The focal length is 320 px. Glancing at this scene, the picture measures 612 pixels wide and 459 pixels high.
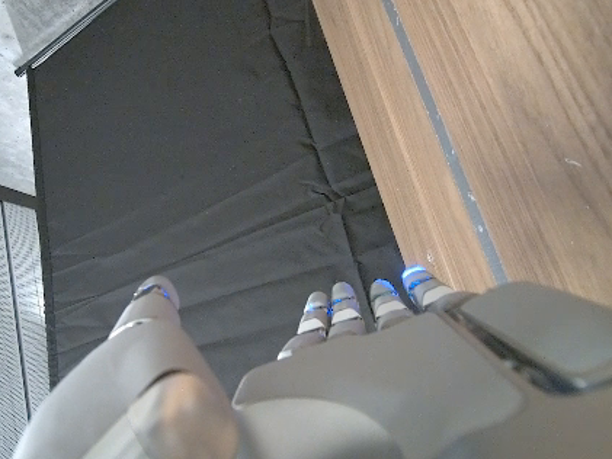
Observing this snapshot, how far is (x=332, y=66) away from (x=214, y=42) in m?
0.305

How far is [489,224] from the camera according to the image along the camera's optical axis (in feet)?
0.824

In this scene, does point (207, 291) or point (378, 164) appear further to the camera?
point (207, 291)

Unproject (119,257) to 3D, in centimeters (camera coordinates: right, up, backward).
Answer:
(-46.0, -6.4, -73.1)

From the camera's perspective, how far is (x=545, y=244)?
0.201 metres

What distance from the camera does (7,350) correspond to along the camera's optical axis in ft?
4.039

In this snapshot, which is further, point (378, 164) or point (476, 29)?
point (378, 164)

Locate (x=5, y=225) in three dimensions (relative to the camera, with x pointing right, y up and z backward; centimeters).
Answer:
(-151.2, 2.2, -140.9)

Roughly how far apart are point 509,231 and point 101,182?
2.900 ft

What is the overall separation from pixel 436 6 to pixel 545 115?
0.360ft

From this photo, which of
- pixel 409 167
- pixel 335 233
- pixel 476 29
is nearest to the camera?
pixel 476 29

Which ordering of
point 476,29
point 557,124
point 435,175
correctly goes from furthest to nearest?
1. point 435,175
2. point 476,29
3. point 557,124

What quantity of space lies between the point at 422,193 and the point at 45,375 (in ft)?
6.078

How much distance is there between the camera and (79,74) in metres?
0.892

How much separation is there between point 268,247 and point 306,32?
0.428 m

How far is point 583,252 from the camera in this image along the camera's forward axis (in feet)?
0.581

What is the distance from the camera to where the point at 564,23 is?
153 millimetres

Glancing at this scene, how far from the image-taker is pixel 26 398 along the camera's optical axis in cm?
123.9

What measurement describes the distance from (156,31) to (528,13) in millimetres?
924

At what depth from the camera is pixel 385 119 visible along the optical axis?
0.408 metres

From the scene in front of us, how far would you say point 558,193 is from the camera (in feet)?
0.597

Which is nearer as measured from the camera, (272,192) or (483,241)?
(483,241)

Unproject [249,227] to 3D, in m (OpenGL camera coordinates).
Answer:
(-0.125, 0.003, -0.681)
